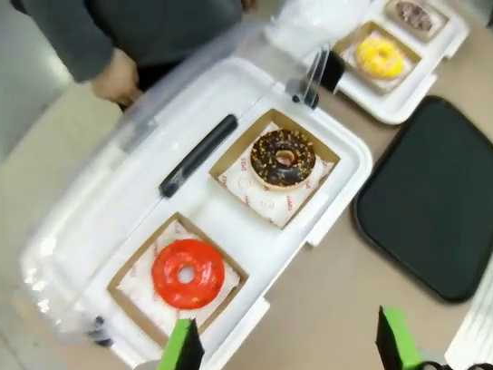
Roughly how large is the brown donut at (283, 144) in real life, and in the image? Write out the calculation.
Physical span: about 9.0 cm
Edge pixels: (253, 169), (312, 149)
Span in pixels = sqrt((312 - 253)^2 + (169 - 149)^2) = 62 px
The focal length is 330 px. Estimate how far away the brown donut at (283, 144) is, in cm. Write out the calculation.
Distance from the camera = focal length * physical span / span in pixels = 330 * 9.0 / 62 = 47.9 cm
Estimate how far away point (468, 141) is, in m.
0.543
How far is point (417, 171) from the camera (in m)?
0.510
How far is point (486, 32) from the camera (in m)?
0.649
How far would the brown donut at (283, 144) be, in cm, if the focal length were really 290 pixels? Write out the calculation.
Distance from the camera = focal length * physical span / span in pixels = 290 * 9.0 / 62 = 42.1 cm
